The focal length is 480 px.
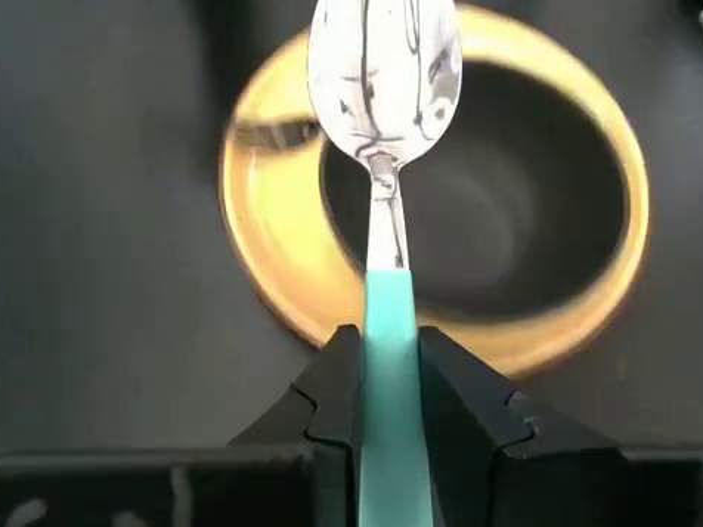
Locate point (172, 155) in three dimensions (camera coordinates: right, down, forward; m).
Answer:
(-0.122, -0.073, 0.322)

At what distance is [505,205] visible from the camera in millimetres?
277

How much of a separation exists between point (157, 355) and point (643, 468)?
0.906ft

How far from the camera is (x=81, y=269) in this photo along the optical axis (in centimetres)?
29.1

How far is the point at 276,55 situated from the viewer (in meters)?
0.355

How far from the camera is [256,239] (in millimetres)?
283

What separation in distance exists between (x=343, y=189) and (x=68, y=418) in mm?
196

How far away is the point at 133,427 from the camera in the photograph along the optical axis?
0.259m

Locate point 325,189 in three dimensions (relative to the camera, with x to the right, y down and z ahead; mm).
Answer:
(-12, -34, 224)

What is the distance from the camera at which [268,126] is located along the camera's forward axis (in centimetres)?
30.8

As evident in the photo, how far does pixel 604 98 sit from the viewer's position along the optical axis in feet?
1.028

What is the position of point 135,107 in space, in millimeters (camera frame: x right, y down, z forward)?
(-153, -110, 335)

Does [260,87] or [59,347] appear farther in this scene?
[260,87]

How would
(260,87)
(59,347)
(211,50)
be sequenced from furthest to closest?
1. (211,50)
2. (260,87)
3. (59,347)

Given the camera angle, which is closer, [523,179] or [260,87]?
[523,179]

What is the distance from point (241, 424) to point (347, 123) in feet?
0.653

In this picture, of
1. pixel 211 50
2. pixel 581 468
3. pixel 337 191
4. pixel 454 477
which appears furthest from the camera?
pixel 211 50

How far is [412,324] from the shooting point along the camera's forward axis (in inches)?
3.83

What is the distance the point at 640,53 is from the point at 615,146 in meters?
0.188

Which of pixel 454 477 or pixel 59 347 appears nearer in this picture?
pixel 454 477

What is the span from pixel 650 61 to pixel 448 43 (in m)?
0.337

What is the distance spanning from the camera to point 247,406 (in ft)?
0.868

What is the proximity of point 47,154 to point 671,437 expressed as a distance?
16.70 inches
